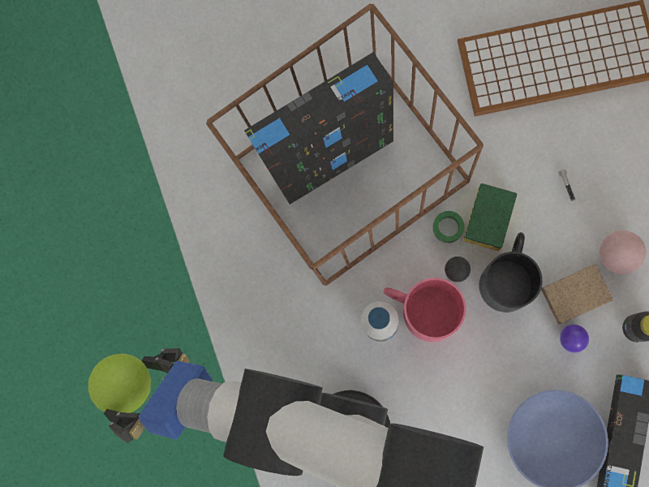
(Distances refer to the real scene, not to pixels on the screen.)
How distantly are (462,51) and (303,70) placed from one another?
26.0 cm

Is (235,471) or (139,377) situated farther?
(235,471)

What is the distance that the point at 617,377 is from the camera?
4.268 ft

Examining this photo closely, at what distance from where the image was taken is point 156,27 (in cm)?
145.7

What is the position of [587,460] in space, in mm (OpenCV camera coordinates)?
(391, 322, 1284)

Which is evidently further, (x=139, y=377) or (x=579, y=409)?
(x=579, y=409)

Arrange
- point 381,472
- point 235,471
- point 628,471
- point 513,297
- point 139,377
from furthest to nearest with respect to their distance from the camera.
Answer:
point 235,471
point 513,297
point 628,471
point 139,377
point 381,472

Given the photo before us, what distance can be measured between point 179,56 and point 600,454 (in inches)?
36.04

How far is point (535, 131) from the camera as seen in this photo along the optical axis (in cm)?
137.9

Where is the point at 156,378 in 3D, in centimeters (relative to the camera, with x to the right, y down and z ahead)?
(-42.2, 33.8, 216.6)

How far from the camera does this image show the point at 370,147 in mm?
1346

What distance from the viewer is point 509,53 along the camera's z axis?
1.384 meters

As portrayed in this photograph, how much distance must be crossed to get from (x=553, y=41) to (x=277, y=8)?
454 mm

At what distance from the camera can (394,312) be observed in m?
1.228

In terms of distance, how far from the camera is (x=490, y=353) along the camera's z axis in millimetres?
1333

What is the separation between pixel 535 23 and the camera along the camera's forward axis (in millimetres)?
1391

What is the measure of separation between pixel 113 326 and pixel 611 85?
53.93 inches
